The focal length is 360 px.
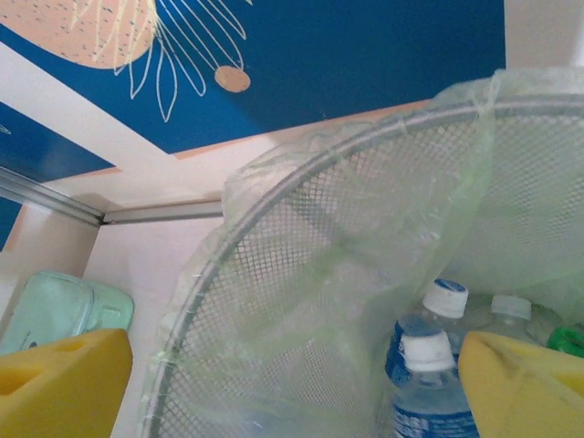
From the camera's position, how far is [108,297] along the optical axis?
1.901 feet

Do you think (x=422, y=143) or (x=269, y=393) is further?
(x=269, y=393)

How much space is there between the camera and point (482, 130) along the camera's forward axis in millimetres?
139

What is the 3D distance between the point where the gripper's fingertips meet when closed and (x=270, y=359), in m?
0.116

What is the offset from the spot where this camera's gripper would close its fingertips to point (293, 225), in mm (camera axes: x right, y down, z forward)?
(0, -30, 91)

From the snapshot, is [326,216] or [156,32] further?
[156,32]

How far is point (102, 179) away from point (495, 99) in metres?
0.650

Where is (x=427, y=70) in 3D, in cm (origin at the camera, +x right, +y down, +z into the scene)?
(11.3, -12.3, 29.4)

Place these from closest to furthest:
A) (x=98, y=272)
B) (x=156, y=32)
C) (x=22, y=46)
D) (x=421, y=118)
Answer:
(x=421, y=118)
(x=156, y=32)
(x=22, y=46)
(x=98, y=272)

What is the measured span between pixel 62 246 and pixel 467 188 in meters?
0.828

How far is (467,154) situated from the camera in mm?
150

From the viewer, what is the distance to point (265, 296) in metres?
0.196

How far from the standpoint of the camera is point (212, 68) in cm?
33.4

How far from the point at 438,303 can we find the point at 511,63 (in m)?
0.195

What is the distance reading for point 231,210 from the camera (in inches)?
6.90

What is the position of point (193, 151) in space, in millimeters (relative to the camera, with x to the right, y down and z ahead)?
(-132, -92, 489)

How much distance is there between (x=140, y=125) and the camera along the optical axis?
448 millimetres

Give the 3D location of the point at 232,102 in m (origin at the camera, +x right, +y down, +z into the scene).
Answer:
(-0.061, -0.122, 0.376)

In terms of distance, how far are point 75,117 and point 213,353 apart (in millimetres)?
410

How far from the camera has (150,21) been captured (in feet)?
0.960

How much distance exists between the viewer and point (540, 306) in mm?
281

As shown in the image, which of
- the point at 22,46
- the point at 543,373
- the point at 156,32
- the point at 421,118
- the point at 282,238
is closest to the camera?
the point at 543,373

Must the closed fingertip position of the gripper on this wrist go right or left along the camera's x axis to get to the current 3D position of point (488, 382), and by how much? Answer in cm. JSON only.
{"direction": "right", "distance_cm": 4.4}

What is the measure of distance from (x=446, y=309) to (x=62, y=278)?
23.68 inches

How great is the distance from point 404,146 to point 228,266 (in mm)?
100

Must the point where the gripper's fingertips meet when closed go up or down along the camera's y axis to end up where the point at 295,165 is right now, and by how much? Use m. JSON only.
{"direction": "up", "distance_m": 0.059}
